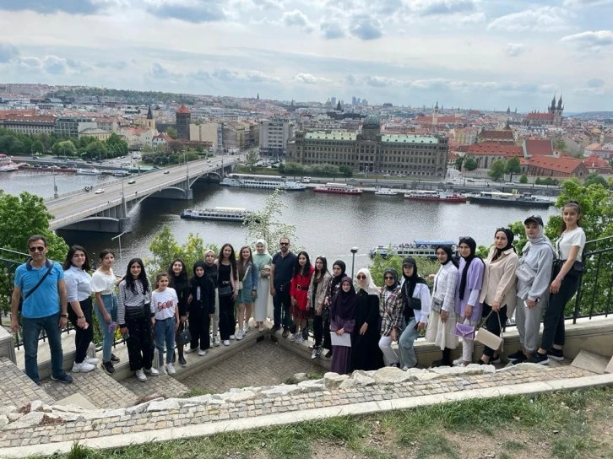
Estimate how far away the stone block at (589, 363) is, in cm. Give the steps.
Endpoints: (572, 360), (606, 370)
True size ≈ 30.8 cm
Apparent size = √((606 − 572)² + (370 − 360)²) = 35 px
Focal length ≈ 470 px
Distance from the camera = focal length × true size ÷ apparent size = 470 × 30.8 ÷ 35 = 413.6 cm
